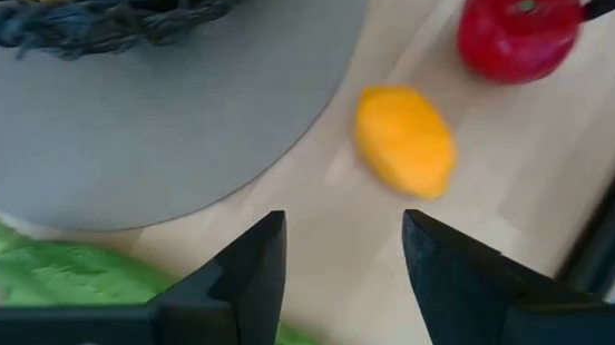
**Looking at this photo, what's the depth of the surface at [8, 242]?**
21.4 centimetres

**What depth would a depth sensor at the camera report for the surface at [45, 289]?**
19.8 centimetres

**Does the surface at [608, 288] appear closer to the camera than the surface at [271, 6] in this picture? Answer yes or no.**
Yes

